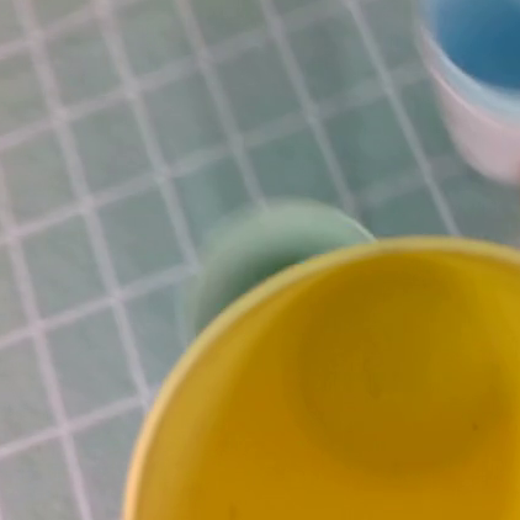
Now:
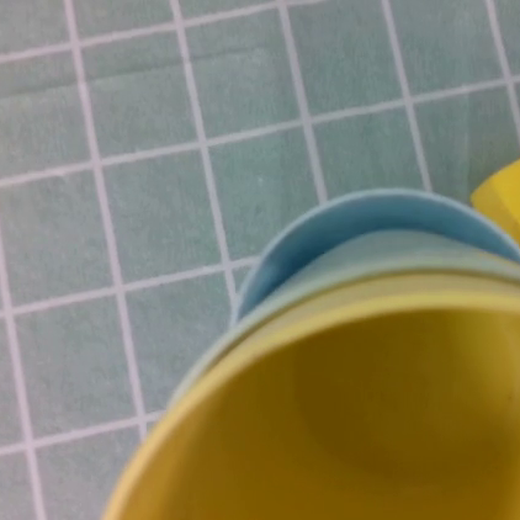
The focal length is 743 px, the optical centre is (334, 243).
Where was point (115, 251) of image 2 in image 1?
[306, 96]
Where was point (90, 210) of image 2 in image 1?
[283, 69]
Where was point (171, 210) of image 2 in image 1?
[343, 59]
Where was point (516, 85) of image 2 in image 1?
out of view
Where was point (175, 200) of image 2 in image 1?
[344, 52]
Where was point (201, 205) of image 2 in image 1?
[365, 52]
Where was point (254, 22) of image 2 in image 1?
out of view
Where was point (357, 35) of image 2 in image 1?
out of view
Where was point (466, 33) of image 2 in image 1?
out of view
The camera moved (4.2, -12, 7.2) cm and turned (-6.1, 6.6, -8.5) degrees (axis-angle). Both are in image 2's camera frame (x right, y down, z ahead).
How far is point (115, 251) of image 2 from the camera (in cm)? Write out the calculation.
In image 1: (306, 96)
Lens distortion: small
Corrected for the turn = (306, 96) rotated by (6.1, -6.6, 8.5) degrees = (247, 1)
Disparity in y = 1 - 251 = -250 px
Pixels from centre = 1 - 243 = -242 px
Depth = (focal length × move down - pixels from centre × move ahead) / disparity = (743 × (-12) - (-242) × 7.2) / (-250) = (-8916 - (-1742.4)) / (-250) = -7173.6 / (-250) = 28.7 cm
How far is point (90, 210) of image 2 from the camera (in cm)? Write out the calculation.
In image 1: (283, 69)
Lens distortion: small
Corrected for the turn = (283, 69) rotated by (6.1, -6.6, 8.5) degrees = (227, -32)
Disparity in y = -32 - 210 = -242 px
Pixels from centre = -32 - 243 = -275 px
Depth = (focal length × move down - pixels from centre × move ahead) / disparity = (743 × (-12) - (-275) × 7.2) / (-242) = (-8916 - (-1980)) / (-242) = -6936 / (-242) = 28.7 cm
